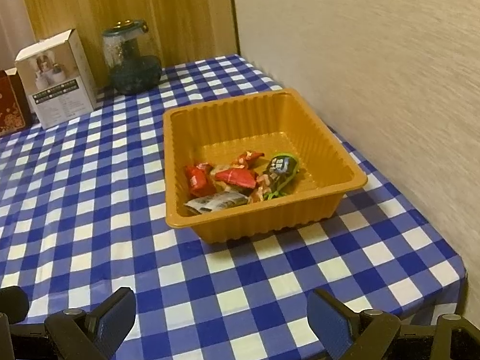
### teleop here, will the orange plastic tray fit between the pads at 12 inches open? (Y/N)
Y.

### How far from the camera would you say the white box is? Use inches.
Approx. 27.1 inches.

### Which of the red snack packet at [242, 178] and the orange plastic tray is at the greater distance from the camera?
The orange plastic tray.

### I want to know how far the red snack packet at [242, 178] is from the orange plastic tray at [276, 121]. Use inches.
Approx. 7.2 inches.

